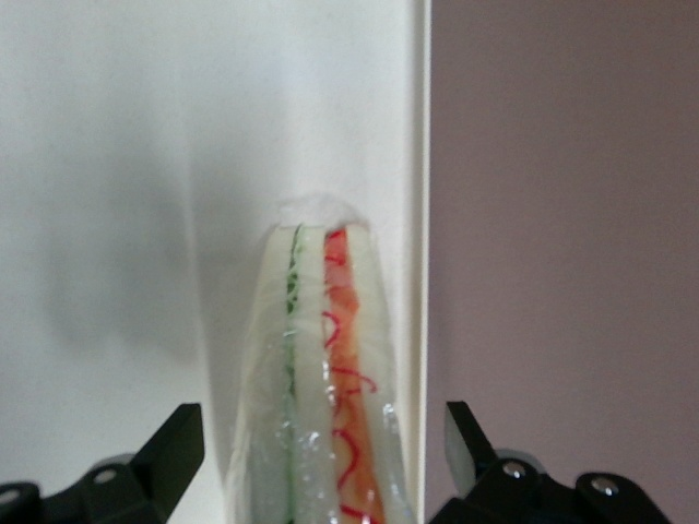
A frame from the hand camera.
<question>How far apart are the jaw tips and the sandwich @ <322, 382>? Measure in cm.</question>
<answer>~2.3 centimetres</answer>
